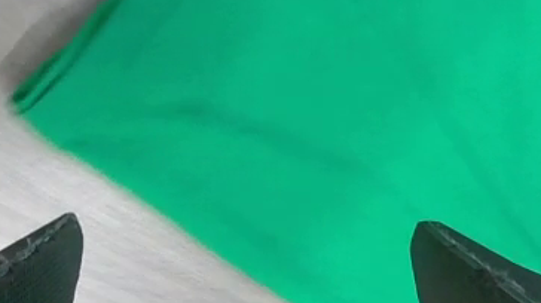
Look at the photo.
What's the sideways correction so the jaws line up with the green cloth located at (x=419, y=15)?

Right by 8.0 cm.

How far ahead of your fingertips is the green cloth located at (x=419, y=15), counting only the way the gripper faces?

15.2 cm.

